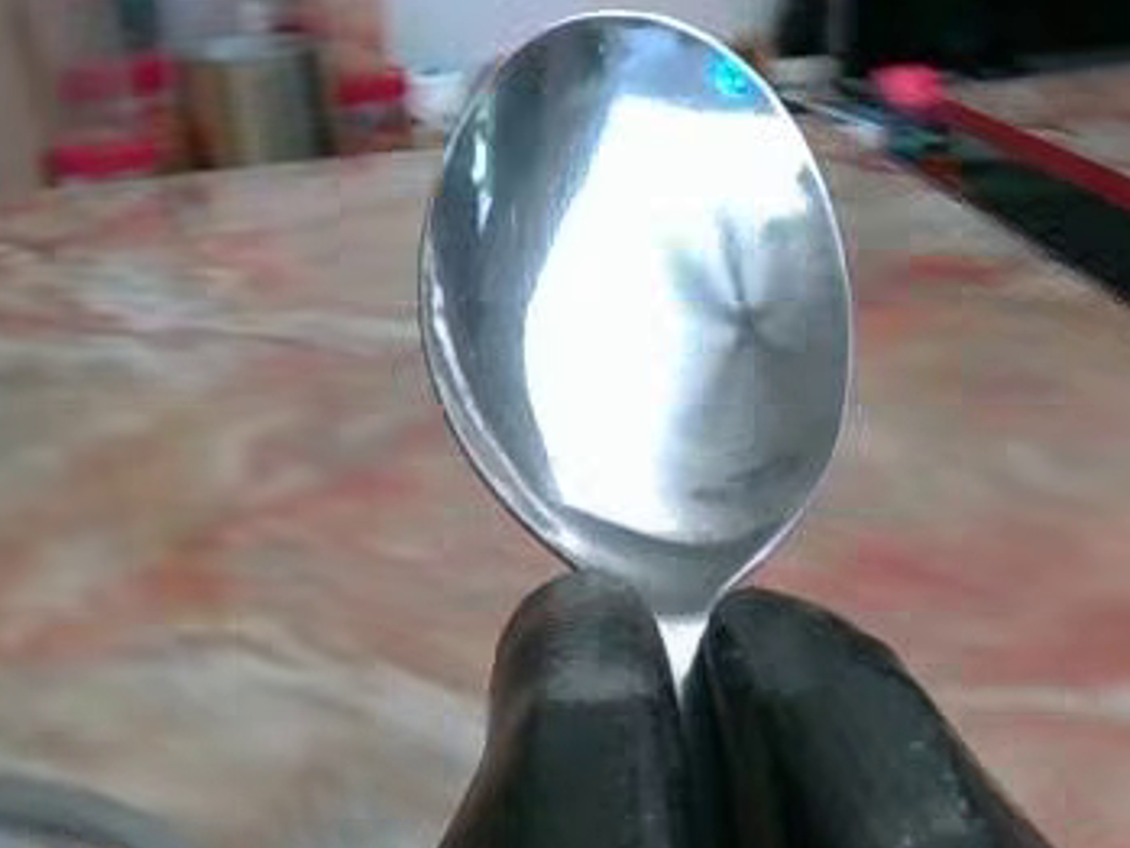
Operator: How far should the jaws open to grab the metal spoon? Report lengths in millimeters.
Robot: 46 millimetres.
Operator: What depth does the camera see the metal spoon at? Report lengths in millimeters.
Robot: 117 millimetres.
